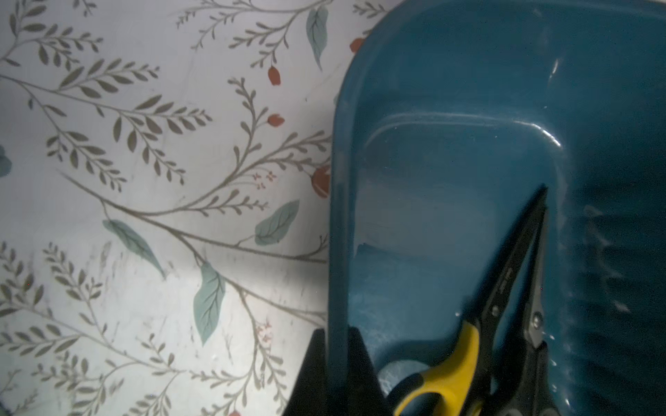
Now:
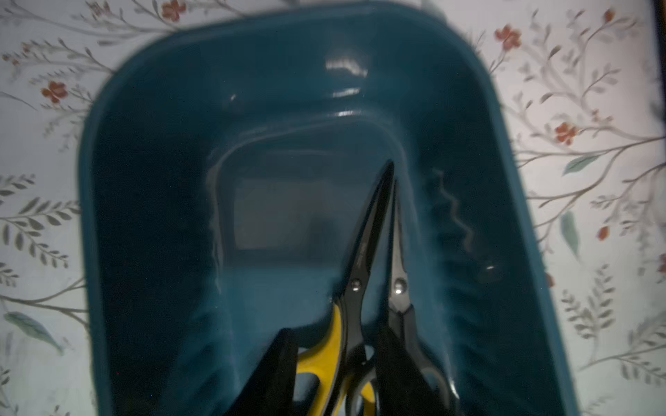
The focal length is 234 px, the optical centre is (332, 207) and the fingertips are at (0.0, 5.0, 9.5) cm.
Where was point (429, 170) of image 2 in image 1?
[584, 205]
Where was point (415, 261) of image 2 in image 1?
[549, 294]
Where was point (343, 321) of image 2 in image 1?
[479, 345]
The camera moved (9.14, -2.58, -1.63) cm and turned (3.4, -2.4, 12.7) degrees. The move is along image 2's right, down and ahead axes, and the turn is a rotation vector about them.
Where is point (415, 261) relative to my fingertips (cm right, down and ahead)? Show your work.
In image 1: (549, 294)
Lens distortion: small
Without the rotation = (549, 294) rotated by (-3.4, 2.4, -12.7) degrees = (589, 260)
Disparity in x = 589 - 415 = 174 px
Pixels from centre = 589 - 332 = 257 px
Depth = (focal length * move right - pixels from centre * move ahead) / disparity = (234 * 9.14 - 257 * (-1.63)) / 174 = (2138.76 - (-418.91)) / 174 = 2557.67 / 174 = 14.7 cm
Right of the camera: about 5.2 cm
Down from the camera: about 3.2 cm
Offset = (right, down, depth) - fingertips = (5.2, 3.2, 14.7) - (0.0, 5.0, 9.5) = (5.2, -1.8, 5.2) cm
Between the fingers? no
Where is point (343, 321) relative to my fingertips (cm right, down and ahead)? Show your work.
In image 1: (479, 345)
Lens distortion: small
Without the rotation = (479, 345) rotated by (-3.4, 2.4, -12.7) degrees = (529, 329)
Disparity in x = 529 - 343 = 186 px
Pixels from centre = 529 - 332 = 197 px
Depth = (focal length * move right - pixels from centre * move ahead) / disparity = (234 * 9.14 - 197 * (-1.63)) / 186 = (2138.76 - (-321.11)) / 186 = 2459.87 / 186 = 13.2 cm
Right of the camera: about 0.6 cm
Down from the camera: about 6.0 cm
Offset = (right, down, depth) - fingertips = (0.6, 6.0, 13.2) - (0.0, 5.0, 9.5) = (0.6, 1.0, 3.7) cm
Between the fingers? no
